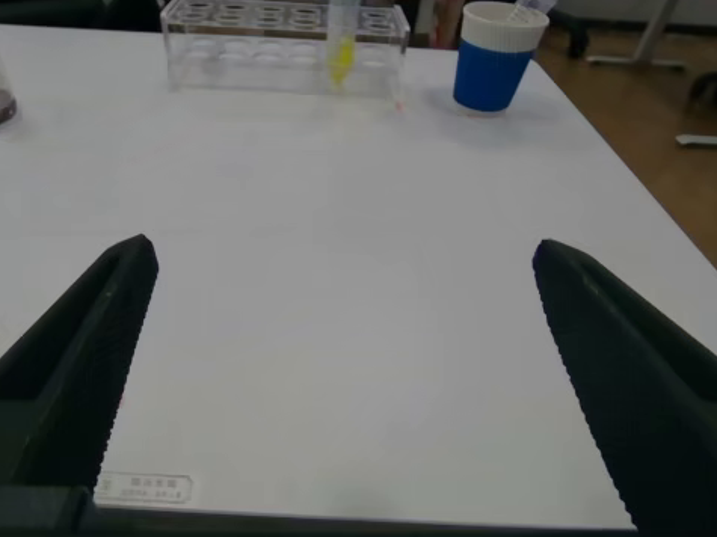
Could you check which is nearer to the camera, the surface at (264, 222) or the surface at (346, 347)? Answer in a sentence.

That would be the surface at (346, 347).

Could you check which is nearer to the camera, the surface at (101, 36) or the surface at (689, 198)? Answer in a sentence.

That would be the surface at (101, 36).

Could you check which is nearer to the camera, the surface at (70, 49) or the surface at (12, 261)? Answer in a sentence.

That would be the surface at (12, 261).

What is the direct line distance between the surface at (70, 49) and the surface at (12, 261)? Tell me briefly.

Estimated: 384 mm.

How far into the scene is the surface at (249, 299), counting from the camera? Tell me briefly.

Roughly 294 mm from the viewpoint.

Straight-line distance, the surface at (689, 198) to the surface at (264, 222)? Tell me briefly.

Around 1967 mm, point to point.

